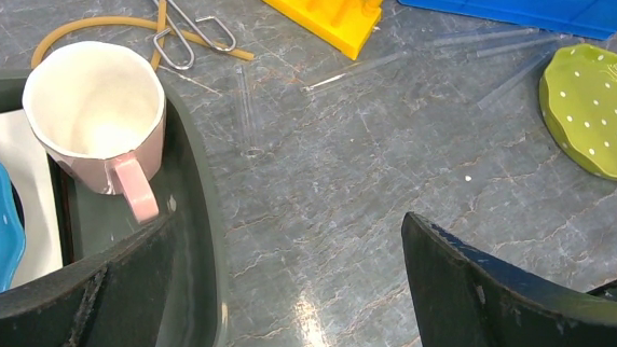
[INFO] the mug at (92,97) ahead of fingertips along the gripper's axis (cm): 16.6
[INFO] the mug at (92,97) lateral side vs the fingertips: left
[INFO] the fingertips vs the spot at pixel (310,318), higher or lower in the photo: higher
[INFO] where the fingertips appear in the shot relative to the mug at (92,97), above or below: below
